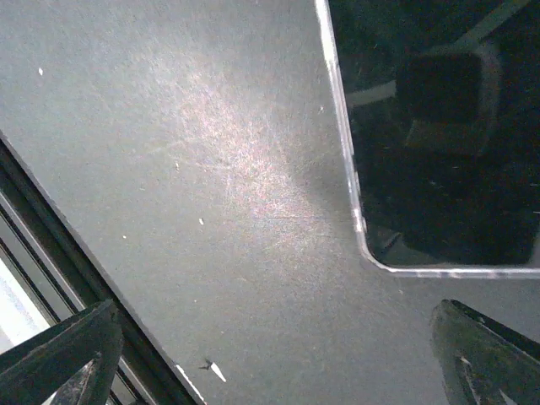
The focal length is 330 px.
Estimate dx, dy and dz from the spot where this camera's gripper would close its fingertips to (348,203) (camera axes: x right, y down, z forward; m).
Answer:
(0.030, -0.033, 0.039)

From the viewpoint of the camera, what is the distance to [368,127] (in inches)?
4.82

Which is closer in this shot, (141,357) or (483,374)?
(483,374)

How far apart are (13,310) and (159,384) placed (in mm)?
171

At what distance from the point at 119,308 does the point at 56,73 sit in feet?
0.495

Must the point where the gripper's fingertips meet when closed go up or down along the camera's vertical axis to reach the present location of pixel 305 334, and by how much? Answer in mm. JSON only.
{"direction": "down", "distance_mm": 31}

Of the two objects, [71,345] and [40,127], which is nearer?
[71,345]

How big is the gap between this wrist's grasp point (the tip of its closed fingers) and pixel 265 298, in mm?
72

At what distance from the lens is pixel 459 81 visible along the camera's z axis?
0.107 m

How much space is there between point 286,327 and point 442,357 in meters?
0.088

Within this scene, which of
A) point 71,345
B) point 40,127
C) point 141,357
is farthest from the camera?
point 141,357

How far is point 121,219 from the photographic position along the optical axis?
0.196 metres

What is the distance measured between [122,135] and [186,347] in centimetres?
13.2

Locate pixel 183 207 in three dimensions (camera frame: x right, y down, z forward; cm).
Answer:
(-4.3, 0.2, 17.2)

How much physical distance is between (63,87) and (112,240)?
93 mm

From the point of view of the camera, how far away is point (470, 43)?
0.103 metres

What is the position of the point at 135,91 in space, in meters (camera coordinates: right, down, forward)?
(-0.065, -0.056, 0.164)

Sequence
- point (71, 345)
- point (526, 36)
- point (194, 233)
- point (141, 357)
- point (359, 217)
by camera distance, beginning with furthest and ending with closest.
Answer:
point (141, 357) > point (194, 233) > point (359, 217) > point (526, 36) > point (71, 345)

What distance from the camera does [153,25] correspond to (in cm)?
14.9

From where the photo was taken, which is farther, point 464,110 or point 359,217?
point 359,217

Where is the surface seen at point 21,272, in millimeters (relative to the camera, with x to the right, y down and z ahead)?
(-199, 56, 265)

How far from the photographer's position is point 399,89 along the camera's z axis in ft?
0.377

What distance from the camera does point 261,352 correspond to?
178 millimetres

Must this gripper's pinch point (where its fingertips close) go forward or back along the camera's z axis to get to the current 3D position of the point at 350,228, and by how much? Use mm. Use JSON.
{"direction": "forward", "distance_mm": 41}

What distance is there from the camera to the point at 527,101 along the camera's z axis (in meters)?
0.101

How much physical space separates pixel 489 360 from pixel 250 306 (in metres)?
0.118

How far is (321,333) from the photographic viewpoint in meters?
0.158
